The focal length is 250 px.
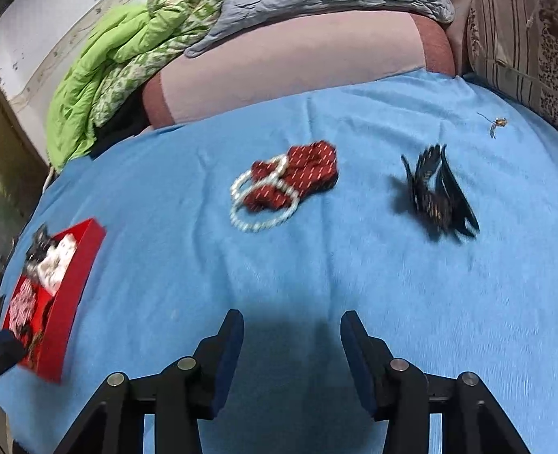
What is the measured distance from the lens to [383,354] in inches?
2.70

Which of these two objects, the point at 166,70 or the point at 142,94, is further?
the point at 142,94

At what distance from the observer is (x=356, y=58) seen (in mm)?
433

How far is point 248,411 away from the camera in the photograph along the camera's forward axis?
122 mm

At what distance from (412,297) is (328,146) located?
6.56 inches

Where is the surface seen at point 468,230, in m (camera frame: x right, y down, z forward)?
(0.142, -0.001, 0.149)

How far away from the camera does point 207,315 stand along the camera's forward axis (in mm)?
179

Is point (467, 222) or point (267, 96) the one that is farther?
point (267, 96)

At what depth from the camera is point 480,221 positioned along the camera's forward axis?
162 mm

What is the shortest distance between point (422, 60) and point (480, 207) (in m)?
0.459

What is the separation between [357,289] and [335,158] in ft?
0.446

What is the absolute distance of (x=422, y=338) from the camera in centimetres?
12.5

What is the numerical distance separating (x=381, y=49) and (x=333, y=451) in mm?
637

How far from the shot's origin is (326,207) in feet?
0.738

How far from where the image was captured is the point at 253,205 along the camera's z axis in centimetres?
23.8

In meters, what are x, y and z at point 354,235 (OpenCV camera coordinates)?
(0.061, 0.006, 0.195)
